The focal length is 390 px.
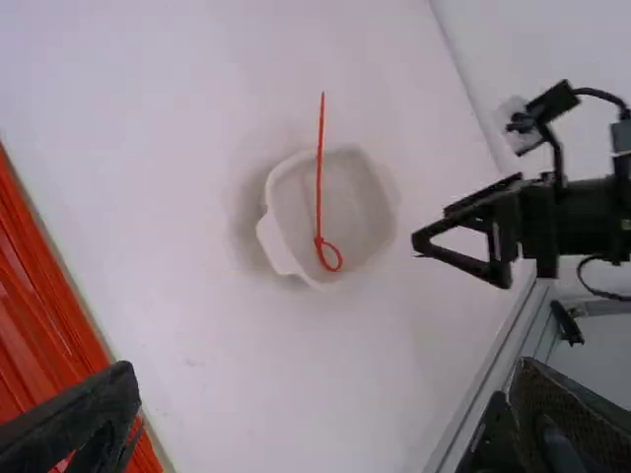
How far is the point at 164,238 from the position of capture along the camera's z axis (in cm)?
32.8

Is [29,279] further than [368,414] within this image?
No

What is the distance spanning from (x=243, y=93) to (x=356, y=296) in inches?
10.58

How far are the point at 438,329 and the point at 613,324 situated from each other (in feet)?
1.794

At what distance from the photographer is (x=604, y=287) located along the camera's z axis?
84.7 centimetres

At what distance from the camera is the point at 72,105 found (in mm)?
303

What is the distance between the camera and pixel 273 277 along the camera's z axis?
15.55 inches

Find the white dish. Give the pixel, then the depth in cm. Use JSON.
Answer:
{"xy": [270, 236], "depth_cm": 35.3}

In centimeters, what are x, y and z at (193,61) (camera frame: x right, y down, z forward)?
(-13.3, -18.3, 39.1)

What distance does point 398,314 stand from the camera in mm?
519

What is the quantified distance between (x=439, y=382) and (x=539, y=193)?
0.372 metres

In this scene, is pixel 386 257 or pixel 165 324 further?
pixel 386 257

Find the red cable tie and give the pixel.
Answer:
(319, 177)

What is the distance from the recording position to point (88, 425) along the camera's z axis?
7.4cm

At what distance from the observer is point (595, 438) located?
0.066 m

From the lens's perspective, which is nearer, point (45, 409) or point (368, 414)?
point (45, 409)

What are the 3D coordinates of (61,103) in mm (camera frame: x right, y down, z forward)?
(-205, -107, 298)

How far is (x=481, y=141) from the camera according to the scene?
2.827 ft

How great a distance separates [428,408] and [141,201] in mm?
437
